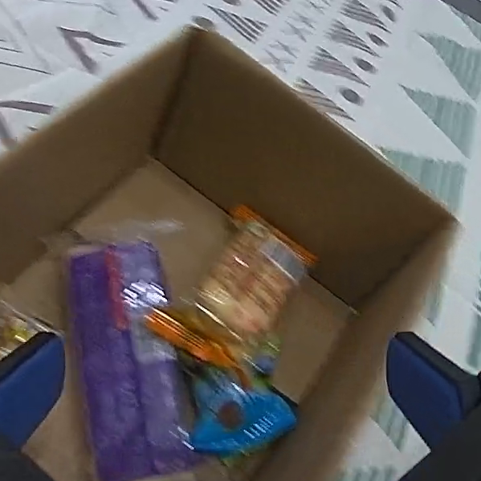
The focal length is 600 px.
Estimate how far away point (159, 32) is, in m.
0.411
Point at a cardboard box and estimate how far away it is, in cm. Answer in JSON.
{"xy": [194, 132], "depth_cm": 30.5}
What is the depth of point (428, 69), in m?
0.486
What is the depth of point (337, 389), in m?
0.237
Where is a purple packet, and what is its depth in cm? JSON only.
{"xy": [132, 378], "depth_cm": 22.8}
